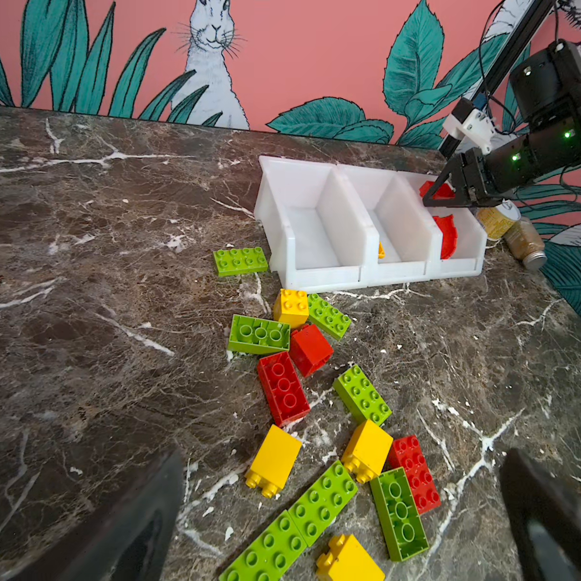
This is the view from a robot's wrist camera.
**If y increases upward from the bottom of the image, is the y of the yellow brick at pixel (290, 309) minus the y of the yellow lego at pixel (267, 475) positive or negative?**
positive

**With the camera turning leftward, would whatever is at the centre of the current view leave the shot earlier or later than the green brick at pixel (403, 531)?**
later

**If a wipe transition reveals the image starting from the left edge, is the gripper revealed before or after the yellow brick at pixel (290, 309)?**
after

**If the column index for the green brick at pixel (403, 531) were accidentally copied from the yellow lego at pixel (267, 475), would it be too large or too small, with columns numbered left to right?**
too small

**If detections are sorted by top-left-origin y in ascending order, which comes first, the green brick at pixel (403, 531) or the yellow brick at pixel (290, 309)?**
the yellow brick

